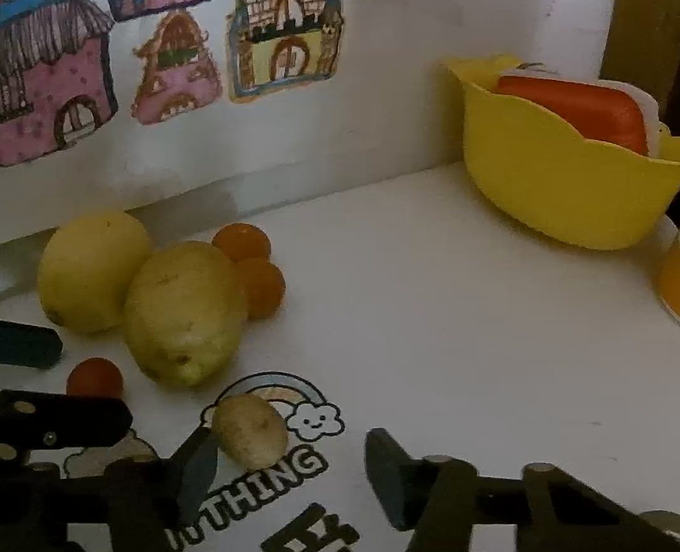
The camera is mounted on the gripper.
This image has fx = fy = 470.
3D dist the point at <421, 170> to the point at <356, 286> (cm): 18
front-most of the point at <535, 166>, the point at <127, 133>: point at <127, 133>
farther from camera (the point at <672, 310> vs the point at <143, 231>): point at <672, 310>
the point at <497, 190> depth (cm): 33
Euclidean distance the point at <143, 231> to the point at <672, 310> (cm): 34
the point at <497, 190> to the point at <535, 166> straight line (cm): 5
